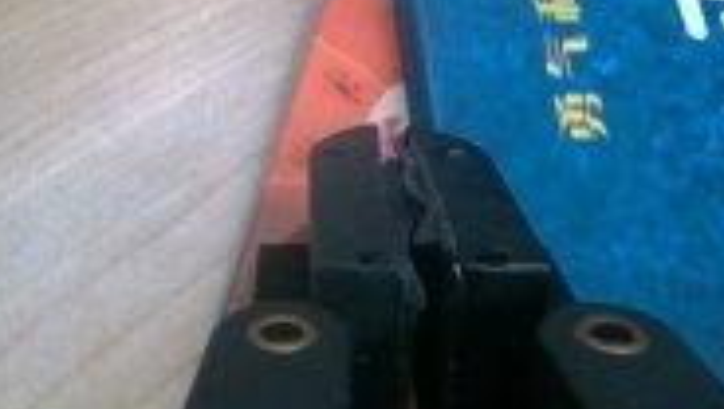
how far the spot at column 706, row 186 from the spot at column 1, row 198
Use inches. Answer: 3.9 in
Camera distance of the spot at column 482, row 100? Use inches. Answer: 4.4 in
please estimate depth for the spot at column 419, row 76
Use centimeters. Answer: 11.1 cm
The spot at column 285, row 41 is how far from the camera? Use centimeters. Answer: 14.4 cm
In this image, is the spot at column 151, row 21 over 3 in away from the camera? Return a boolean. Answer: true
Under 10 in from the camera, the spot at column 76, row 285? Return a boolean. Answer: true
